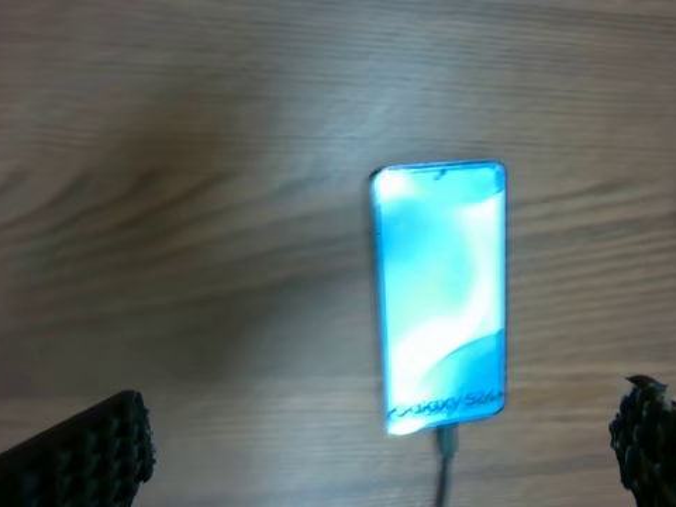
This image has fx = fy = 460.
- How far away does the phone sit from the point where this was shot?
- 25.1 cm
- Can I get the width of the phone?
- 7.5 cm
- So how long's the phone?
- 15.8 cm
